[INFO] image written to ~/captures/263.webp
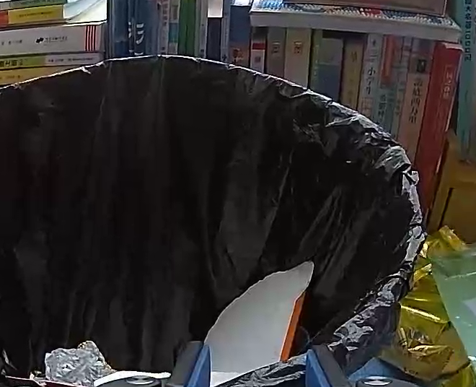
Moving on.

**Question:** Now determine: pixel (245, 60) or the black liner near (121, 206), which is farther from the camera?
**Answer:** That's pixel (245, 60).

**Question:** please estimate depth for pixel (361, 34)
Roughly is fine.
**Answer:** Depth: 501 mm.

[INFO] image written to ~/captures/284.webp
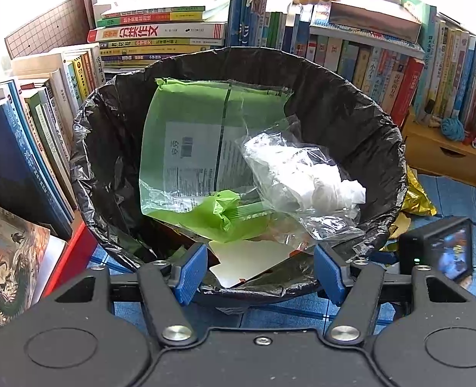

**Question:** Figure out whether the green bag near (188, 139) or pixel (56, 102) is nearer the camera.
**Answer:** The green bag near (188, 139) is closer.

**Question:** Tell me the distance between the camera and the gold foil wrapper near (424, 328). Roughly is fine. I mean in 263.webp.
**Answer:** That's 437 mm.

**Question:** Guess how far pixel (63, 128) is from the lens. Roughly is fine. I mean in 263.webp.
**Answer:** Around 357 mm.

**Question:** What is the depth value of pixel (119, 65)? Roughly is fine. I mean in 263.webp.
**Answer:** Depth: 359 mm.

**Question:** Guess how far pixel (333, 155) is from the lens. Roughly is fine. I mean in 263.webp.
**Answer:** Close to 305 mm.

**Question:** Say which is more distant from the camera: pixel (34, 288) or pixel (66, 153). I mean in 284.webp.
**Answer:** Pixel (66, 153) is further away.

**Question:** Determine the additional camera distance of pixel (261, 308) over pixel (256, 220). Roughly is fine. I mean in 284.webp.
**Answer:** Around 121 mm, I think.

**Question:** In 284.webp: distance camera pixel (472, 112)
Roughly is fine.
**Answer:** 430 mm.

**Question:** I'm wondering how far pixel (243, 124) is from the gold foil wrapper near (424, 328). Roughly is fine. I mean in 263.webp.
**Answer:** They're about 241 mm apart.

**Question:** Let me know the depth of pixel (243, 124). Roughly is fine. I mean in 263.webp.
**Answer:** I'd say 351 mm.

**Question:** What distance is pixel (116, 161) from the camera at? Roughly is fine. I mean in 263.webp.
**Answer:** I'd estimate 367 mm.

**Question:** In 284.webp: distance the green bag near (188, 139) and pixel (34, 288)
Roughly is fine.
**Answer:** Straight line: 290 mm.

